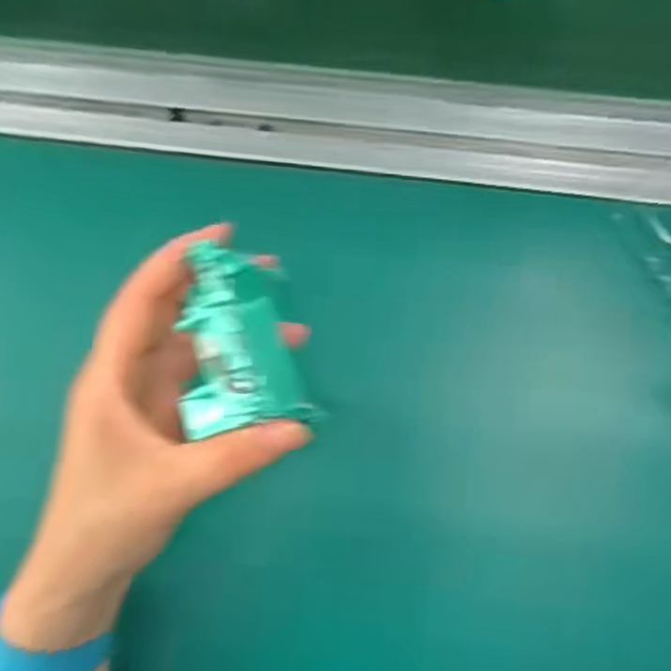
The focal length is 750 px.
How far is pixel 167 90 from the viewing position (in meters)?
0.425

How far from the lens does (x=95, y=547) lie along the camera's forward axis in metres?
0.277

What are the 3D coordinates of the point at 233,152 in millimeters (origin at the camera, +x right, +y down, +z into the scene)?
(-63, -103, 434)

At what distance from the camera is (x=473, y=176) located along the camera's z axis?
1.442 ft

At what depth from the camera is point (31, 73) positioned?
42.3 cm

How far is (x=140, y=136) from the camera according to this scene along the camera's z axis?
0.435 m

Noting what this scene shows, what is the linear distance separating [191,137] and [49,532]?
0.244m

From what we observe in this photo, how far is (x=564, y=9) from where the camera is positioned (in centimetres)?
70.6

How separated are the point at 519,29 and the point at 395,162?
350 millimetres

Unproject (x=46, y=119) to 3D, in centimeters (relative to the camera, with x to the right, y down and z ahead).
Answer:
(-17.5, -12.6, 43.5)

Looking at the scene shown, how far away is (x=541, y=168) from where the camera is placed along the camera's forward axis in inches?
17.11

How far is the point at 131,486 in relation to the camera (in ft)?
0.902

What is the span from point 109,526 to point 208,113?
252mm

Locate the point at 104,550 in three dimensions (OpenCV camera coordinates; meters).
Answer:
(-0.093, 0.086, 0.277)

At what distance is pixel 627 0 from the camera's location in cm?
68.6
